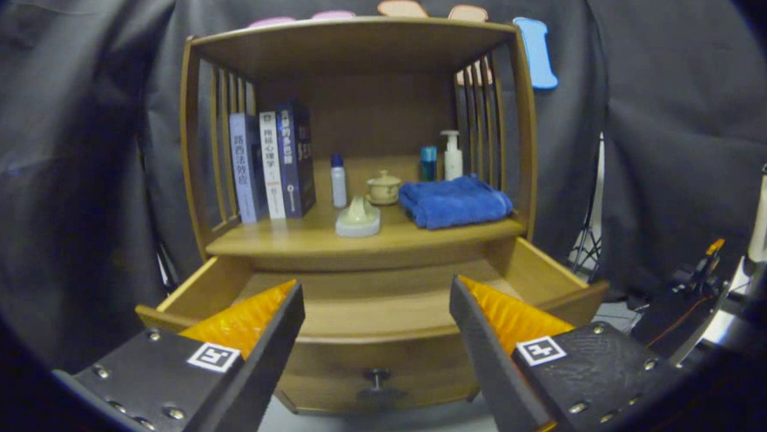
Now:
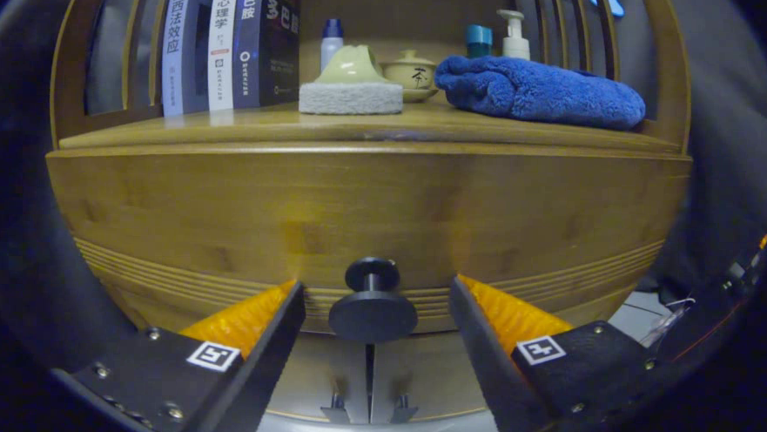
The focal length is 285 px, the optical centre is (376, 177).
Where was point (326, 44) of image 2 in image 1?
[333, 173]
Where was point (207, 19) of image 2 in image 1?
[259, 158]
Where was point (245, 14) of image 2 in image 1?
[286, 160]
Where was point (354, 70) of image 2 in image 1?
[358, 217]
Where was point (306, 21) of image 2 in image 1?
[314, 142]
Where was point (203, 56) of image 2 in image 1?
[261, 183]
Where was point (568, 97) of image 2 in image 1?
[454, 217]
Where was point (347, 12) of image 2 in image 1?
[342, 138]
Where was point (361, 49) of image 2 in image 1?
[359, 202]
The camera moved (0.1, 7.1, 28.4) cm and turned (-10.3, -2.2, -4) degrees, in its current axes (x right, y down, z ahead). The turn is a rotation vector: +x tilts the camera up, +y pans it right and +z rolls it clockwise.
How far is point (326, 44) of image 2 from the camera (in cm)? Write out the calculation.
Match in image 1: (333, 173)
Lens distortion: too large to triangulate
Depth ≈ 33.0 cm
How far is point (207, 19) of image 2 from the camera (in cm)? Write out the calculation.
Match in image 1: (259, 158)
Lens distortion: too large to triangulate
Depth ≈ 26.7 cm
